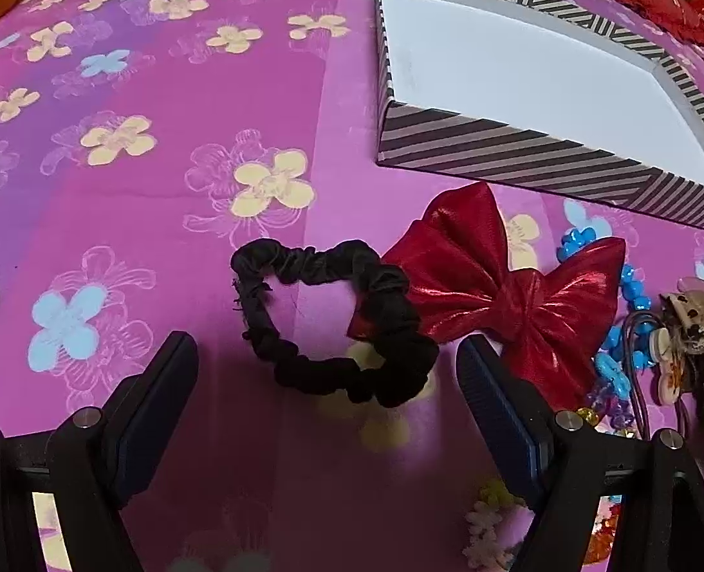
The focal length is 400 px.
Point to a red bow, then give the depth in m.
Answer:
(499, 290), 0.132 m

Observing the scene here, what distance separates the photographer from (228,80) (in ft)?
0.646

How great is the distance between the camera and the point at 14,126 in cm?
16.5

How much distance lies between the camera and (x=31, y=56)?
194 millimetres

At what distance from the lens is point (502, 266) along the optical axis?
13.3 centimetres

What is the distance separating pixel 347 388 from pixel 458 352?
0.036m

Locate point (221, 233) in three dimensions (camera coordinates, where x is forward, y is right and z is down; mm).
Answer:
(153, -52, -21)

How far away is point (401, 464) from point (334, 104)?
0.572ft

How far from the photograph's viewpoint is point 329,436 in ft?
0.407

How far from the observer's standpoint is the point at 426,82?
215mm

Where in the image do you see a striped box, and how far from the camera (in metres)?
[537, 146], 0.155 metres

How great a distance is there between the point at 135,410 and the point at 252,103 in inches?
6.67

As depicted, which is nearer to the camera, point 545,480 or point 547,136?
point 545,480

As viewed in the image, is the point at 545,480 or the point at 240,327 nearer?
the point at 545,480

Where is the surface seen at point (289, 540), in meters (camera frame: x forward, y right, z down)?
(0.107, -0.018, 0.082)

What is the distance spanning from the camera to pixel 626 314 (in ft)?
0.521

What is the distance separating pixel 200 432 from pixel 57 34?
31.2 cm

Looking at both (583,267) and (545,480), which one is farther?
(583,267)

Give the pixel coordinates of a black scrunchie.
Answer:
(331, 316)

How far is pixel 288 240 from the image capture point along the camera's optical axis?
15.5 cm
